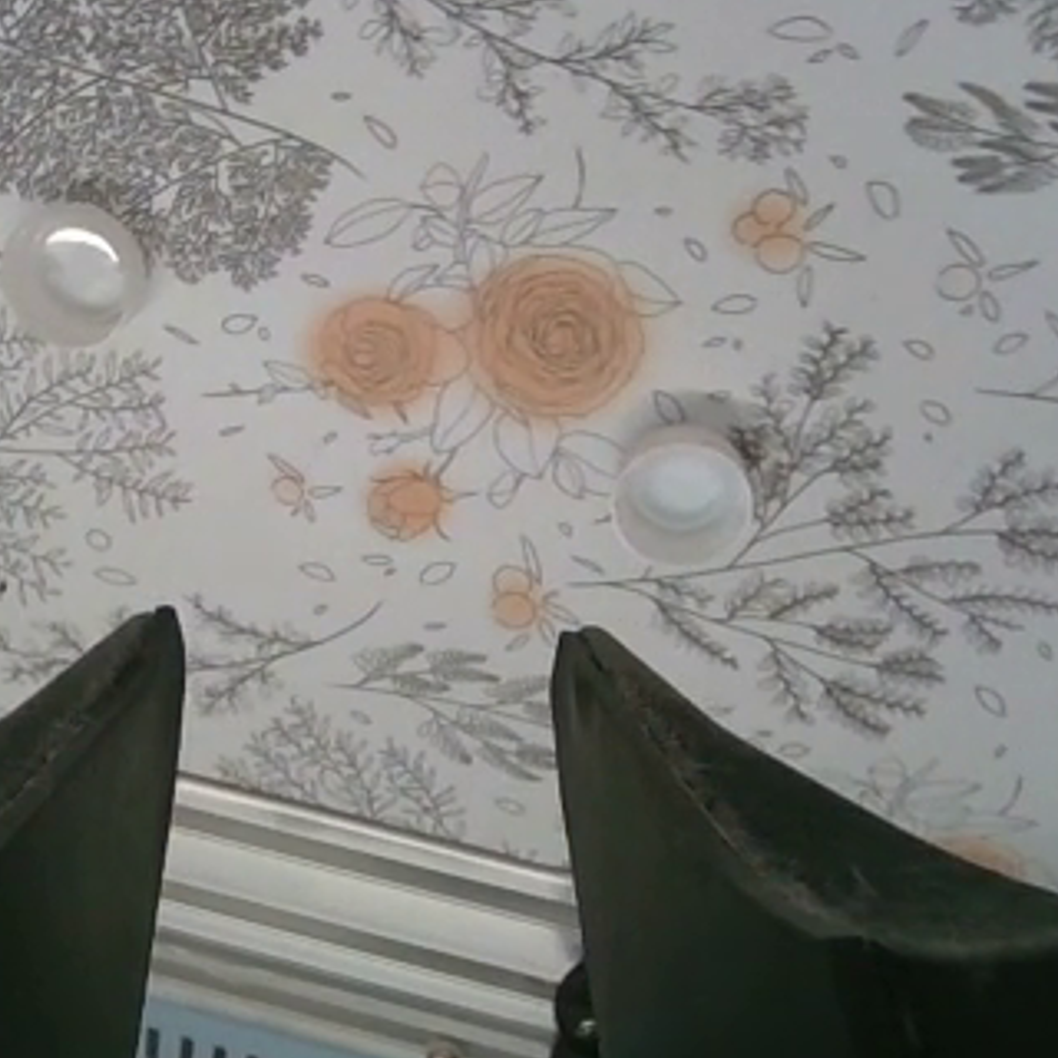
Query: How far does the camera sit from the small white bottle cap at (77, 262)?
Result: Somewhere near 30.9 cm.
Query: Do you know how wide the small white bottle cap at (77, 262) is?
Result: 3.4 cm wide.
